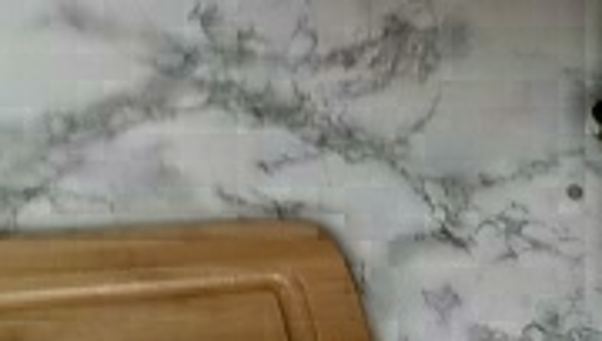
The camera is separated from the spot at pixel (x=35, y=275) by 13.1 inches.
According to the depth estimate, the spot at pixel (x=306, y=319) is 13.1 inches from the camera.
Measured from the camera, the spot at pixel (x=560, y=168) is 14.6 inches away.
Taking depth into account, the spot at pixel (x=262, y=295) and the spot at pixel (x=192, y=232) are 1.2 inches apart.
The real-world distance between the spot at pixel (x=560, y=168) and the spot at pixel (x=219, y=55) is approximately 5.1 inches.
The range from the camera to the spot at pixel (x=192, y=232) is 13.4 inches.
